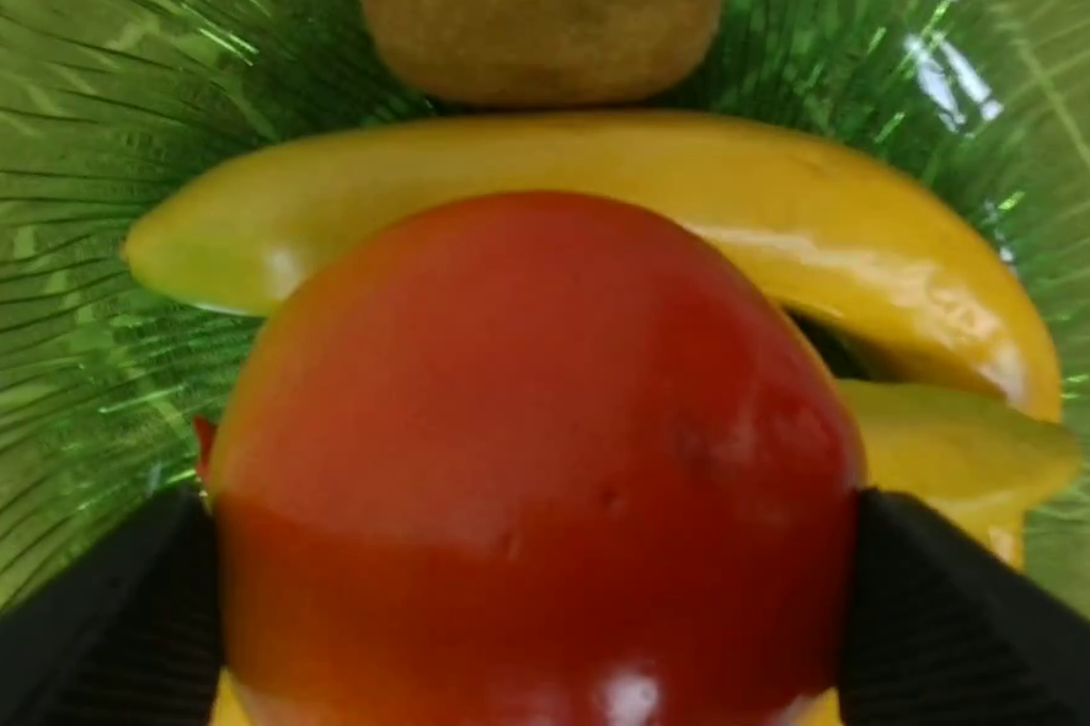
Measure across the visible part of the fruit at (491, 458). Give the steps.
Physical size ≈ 6.5 cm
Edges: (214, 458), (861, 458)
Apparent size = 861 - 214 = 647 px
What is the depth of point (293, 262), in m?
0.181
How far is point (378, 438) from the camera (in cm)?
9.8
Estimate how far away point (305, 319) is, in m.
0.111
